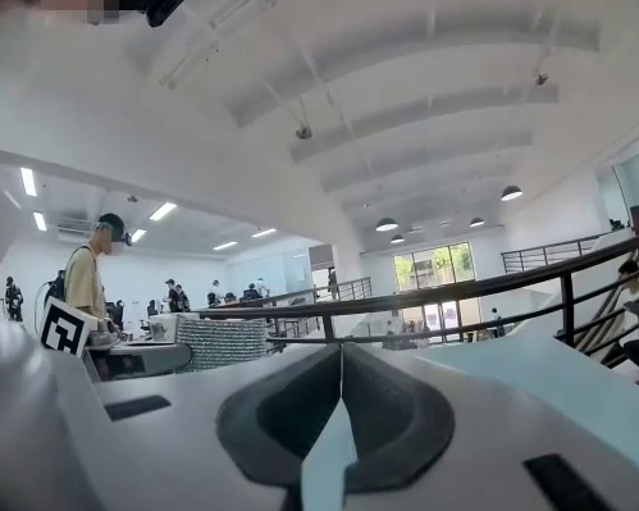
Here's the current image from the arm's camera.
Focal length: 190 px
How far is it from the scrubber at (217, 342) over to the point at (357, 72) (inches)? 129.7 in
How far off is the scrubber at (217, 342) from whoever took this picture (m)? 0.243 m
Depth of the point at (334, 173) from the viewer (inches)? 180.2 in
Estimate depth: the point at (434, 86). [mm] 2171 mm
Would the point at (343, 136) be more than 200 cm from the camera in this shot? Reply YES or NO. YES
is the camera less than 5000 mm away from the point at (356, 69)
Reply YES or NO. YES
